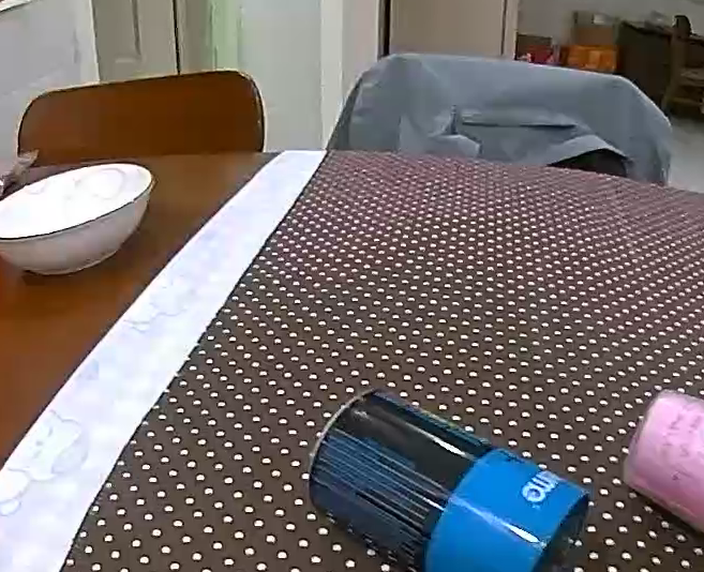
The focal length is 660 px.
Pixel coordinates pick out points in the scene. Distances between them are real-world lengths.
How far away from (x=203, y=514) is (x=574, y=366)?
25.2 centimetres

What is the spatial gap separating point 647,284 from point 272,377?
32.0 cm

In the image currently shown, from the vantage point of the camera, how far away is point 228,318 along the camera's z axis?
0.474 meters

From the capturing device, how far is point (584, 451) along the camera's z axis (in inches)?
13.41

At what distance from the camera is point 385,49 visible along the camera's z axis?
3.773 m

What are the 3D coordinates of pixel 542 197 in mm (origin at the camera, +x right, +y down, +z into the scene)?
(196, -98, 674)

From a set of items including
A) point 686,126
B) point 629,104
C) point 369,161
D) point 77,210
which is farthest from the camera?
point 686,126

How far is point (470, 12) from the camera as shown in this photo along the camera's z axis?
11.690 feet

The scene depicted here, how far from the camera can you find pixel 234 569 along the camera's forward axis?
0.919ft

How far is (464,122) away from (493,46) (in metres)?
2.972

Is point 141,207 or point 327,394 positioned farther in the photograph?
point 141,207

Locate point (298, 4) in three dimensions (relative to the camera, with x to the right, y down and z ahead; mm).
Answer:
(-212, -1026, 2237)

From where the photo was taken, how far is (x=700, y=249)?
0.583m

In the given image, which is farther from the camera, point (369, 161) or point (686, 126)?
point (686, 126)

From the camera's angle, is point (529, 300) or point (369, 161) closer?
point (529, 300)

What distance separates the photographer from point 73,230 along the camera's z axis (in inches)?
20.68

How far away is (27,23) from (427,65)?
2.795ft

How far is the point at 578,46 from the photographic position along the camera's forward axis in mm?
4458

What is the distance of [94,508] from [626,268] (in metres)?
0.453

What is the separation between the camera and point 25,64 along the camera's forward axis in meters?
1.223

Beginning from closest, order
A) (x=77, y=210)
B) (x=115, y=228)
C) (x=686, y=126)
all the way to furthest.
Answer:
(x=115, y=228) → (x=77, y=210) → (x=686, y=126)

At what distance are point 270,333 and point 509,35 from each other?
3652 mm

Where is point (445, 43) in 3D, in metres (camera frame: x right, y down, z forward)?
(0.501, -1.449, 3.691)
